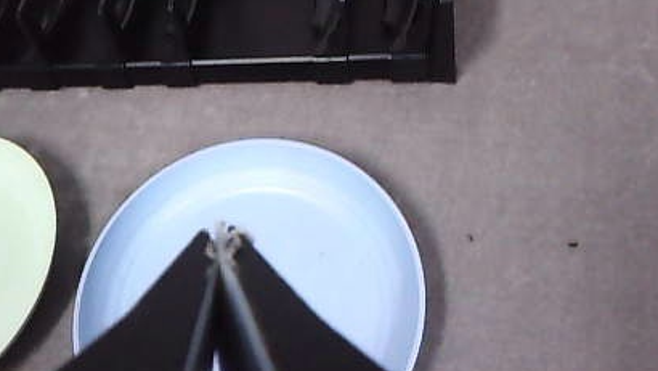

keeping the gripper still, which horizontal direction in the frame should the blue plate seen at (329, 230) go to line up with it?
left
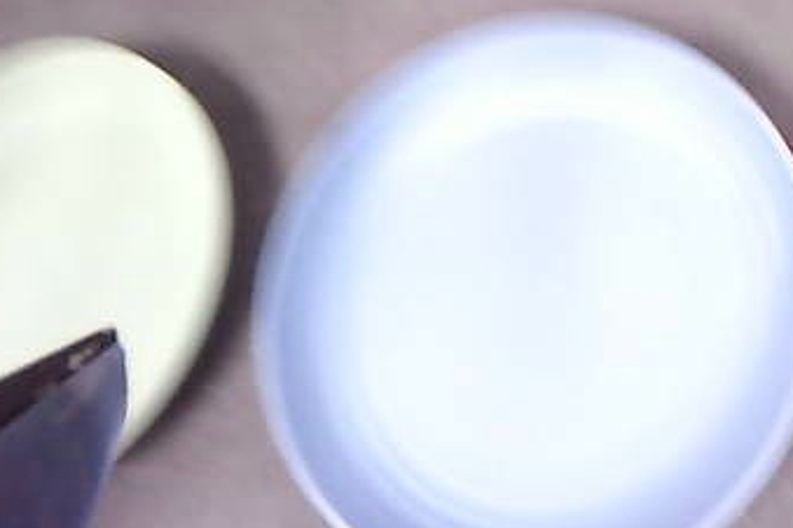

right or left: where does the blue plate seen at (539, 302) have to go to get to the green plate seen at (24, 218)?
left
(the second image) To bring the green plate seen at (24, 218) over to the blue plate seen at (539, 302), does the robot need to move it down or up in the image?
down
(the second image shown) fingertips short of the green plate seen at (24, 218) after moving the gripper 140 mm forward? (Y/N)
Y
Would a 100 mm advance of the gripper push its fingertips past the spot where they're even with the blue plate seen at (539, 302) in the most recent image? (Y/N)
N
